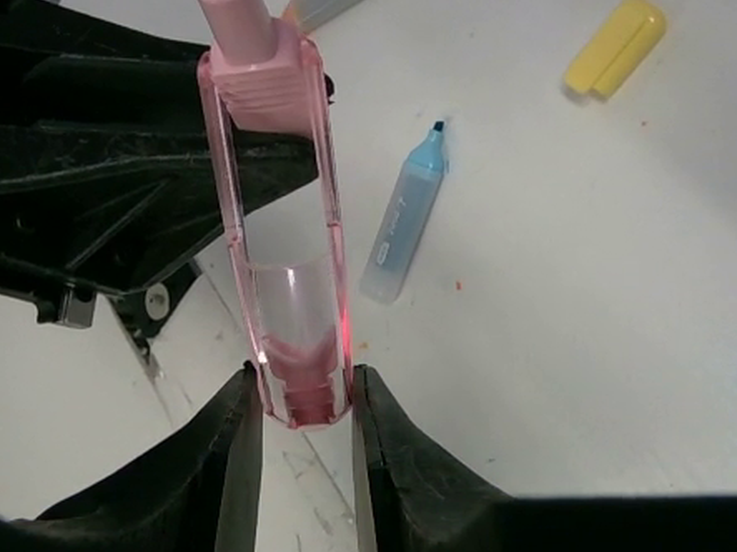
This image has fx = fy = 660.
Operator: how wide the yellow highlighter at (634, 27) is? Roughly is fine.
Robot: Approximately 2 centimetres.
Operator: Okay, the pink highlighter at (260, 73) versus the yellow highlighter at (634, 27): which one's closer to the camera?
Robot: That would be the pink highlighter.
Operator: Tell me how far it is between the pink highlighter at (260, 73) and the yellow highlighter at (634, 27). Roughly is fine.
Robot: Roughly 21 centimetres in a straight line.
